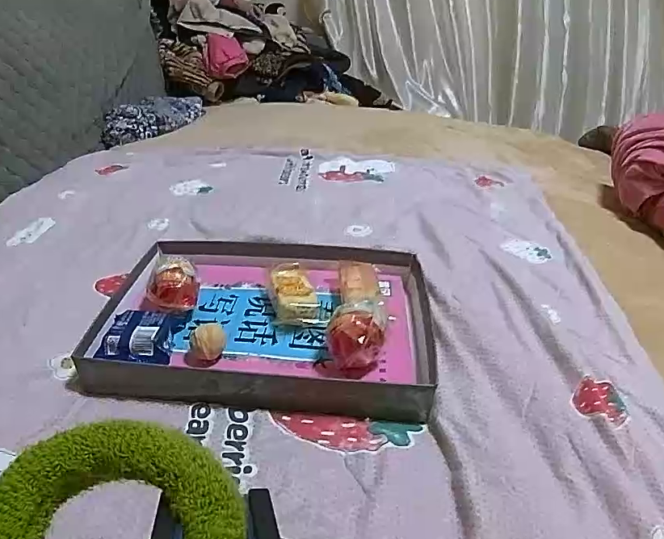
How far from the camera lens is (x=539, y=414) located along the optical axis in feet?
1.218

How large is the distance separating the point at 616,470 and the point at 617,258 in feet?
1.564

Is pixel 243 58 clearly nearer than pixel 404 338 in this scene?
No

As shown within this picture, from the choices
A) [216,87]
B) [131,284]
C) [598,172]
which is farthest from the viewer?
[216,87]

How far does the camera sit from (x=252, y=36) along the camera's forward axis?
189.4 centimetres

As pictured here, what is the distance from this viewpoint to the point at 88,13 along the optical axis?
125.6 cm

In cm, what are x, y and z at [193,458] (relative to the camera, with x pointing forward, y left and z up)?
(10.3, 3.1, -4.3)

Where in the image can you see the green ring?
(102, 500)

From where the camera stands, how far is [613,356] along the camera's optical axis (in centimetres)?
45.6

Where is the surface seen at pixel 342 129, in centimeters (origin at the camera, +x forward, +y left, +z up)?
(132.3, -4.2, 38.2)

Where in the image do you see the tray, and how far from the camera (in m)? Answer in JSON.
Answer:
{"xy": [255, 390], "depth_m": 0.369}

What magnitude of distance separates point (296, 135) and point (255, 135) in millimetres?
104

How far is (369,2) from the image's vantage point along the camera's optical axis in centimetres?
233.6

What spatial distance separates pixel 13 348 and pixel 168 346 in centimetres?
16.5

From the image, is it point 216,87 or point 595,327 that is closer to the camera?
point 595,327

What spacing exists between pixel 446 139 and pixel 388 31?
4.575 feet

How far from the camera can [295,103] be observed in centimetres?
177.4

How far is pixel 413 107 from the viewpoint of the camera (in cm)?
241.1

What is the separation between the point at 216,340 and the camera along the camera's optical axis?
0.410 metres
